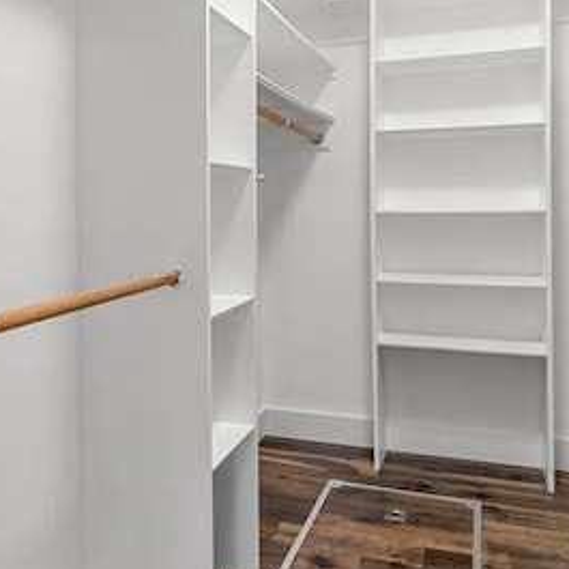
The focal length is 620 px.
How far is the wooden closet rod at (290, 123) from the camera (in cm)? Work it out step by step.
Endpoints: (256, 109), (324, 141)
Physical span ≈ 32.0 cm
Apparent span = √((324 - 256)² + (141 - 109)²) = 75 px
Distance = focal length × physical span / apparent span = 620 × 32.0 / 75 = 264.5 cm
